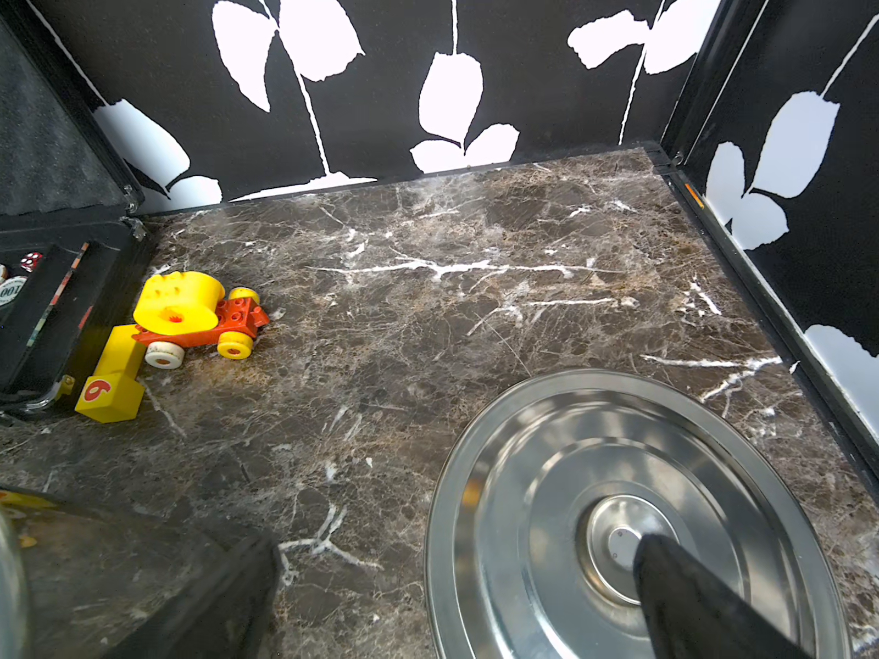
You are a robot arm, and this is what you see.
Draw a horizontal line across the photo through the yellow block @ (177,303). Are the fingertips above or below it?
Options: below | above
below
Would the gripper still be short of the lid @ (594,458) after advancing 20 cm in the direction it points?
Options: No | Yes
No
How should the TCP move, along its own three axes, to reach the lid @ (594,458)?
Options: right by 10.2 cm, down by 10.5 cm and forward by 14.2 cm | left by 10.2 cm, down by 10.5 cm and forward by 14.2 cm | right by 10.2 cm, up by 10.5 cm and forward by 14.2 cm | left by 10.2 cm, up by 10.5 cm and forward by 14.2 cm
right by 10.2 cm, down by 10.5 cm and forward by 14.2 cm
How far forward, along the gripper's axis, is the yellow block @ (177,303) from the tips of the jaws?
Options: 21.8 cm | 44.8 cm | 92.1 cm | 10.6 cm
21.8 cm
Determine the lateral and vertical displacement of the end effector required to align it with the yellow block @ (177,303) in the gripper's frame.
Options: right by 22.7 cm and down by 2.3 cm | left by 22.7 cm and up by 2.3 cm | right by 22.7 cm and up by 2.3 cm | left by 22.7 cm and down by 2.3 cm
left by 22.7 cm and down by 2.3 cm
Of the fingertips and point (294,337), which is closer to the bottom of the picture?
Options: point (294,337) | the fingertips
the fingertips
